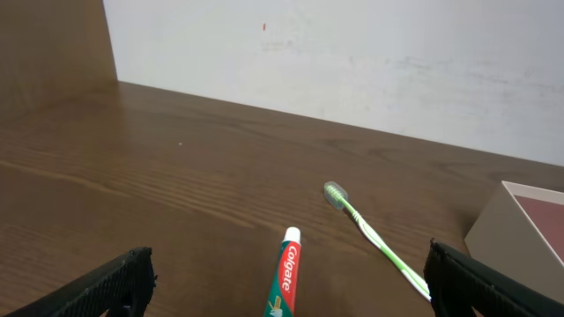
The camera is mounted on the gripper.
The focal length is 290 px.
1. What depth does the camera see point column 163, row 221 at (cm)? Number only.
32.4
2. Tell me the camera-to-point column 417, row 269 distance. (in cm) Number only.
30.5
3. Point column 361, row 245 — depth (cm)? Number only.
32.5
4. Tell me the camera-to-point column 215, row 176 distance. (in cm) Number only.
40.8
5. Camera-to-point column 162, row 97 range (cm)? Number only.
63.8
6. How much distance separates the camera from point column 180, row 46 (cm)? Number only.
61.1
